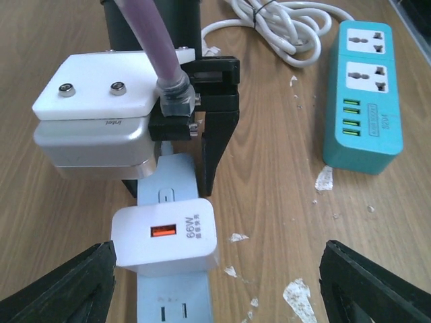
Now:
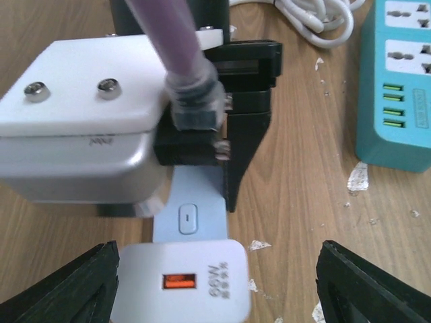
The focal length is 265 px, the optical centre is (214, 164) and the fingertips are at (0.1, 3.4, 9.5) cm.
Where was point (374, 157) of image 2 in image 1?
[337, 162]
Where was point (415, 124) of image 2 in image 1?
[368, 133]
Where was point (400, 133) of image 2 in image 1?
[356, 140]
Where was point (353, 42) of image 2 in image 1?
[323, 63]
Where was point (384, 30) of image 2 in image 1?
[345, 53]
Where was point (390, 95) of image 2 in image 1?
[349, 108]
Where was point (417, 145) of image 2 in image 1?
[370, 150]
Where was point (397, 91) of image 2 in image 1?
[355, 105]
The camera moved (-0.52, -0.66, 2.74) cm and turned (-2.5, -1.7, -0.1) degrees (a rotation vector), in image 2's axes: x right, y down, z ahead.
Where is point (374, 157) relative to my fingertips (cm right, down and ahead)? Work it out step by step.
Same point in image 1: (337, 162)
Lens distortion: small
Without the rotation = (337, 162) rotated by (2.5, 1.7, 0.1) degrees = (347, 151)
Shift in x = 347 - 374 = -27 px
Pixels from centre = 347 - 214 = 133 px
Depth = (focal length · move right - pixels from centre · move ahead) / shift = (265 · (-0.52) - 133 · 2.74) / (-27) = (-137.8 - 364.42) / (-27) = -502.22 / (-27) = 18.6 cm
Right of the camera = (x - centre x) · depth / focal length = (374 - 214) · 18.6 / 265 = 11.2 cm
Down from the camera = (y - centre y) · depth / focal length = (157 - 164) · 18.6 / 265 = -0.5 cm
Offset = (right, down, depth) - fingertips = (11.2, -0.5, 18.6) - (0.1, 3.4, 9.5) = (11.1, -3.9, 9.1) cm
Between the fingers? no
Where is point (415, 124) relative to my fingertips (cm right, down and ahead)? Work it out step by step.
Same point in image 1: (368, 133)
Lens distortion: small
Without the rotation = (368, 133) rotated by (2.5, 1.7, 0.1) degrees = (380, 121)
Shift in x = 380 - 415 = -35 px
Pixels from centre = 380 - 214 = 166 px
Depth = (focal length · move right - pixels from centre · move ahead) / shift = (265 · (-0.52) - 166 · 2.74) / (-35) = (-137.8 - 454.84) / (-35) = -592.64 / (-35) = 16.9 cm
Right of the camera ≈ 13.0 cm
Down from the camera ≈ -2.6 cm
Offset = (right, down, depth) - fingertips = (13.0, -2.6, 16.9) - (0.1, 3.4, 9.5) = (12.9, -6.0, 7.4) cm
Between the fingers? no
